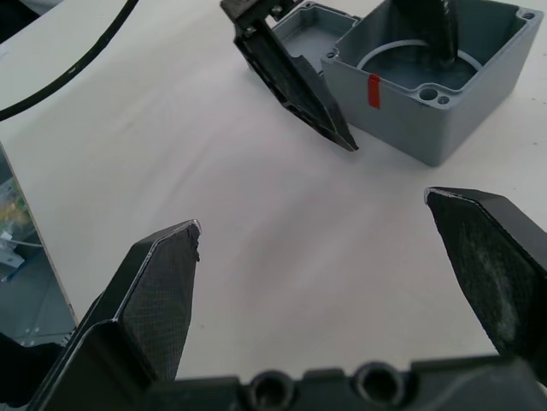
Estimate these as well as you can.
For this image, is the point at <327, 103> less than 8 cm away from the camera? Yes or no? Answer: No
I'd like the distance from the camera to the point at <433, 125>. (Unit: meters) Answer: 0.154 m
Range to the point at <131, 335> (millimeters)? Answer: 61 mm
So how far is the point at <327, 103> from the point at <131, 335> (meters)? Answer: 0.144 m
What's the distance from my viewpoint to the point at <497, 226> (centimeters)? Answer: 6.9 cm
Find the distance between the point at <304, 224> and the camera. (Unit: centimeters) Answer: 17.7 cm
